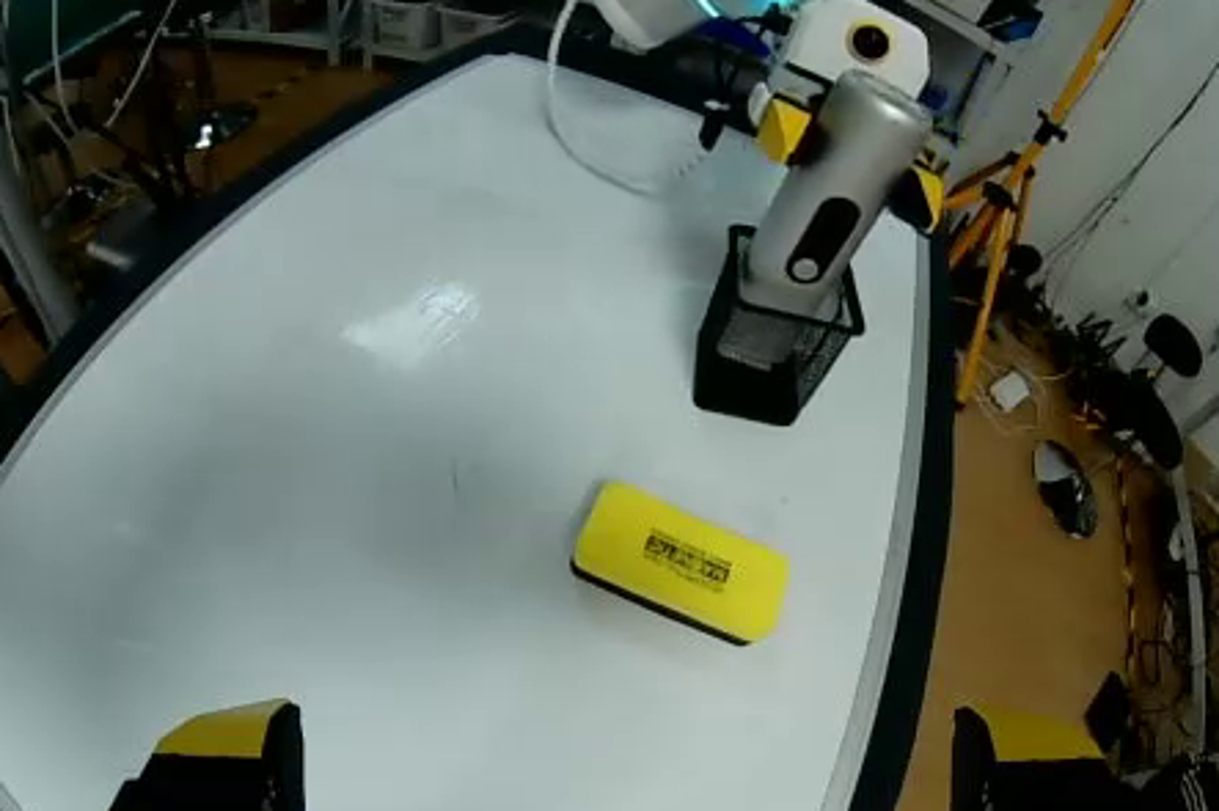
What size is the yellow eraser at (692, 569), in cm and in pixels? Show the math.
Actual span ~ 10.9 cm
Edge pixels: (588, 523), (779, 608)
Apparent span = sqrt((779 - 588)**2 + (608 - 523)**2) = 209 px
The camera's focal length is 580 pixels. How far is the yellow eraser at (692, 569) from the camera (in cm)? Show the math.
Depth = focal length * actual span / apparent span = 580 * 10.9 / 209 = 30.2 cm
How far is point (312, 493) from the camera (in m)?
0.288
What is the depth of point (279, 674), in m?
0.238
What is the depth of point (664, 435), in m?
0.357
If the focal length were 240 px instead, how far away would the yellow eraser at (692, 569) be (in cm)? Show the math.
Depth = focal length * actual span / apparent span = 240 * 10.9 / 209 = 12.5 cm
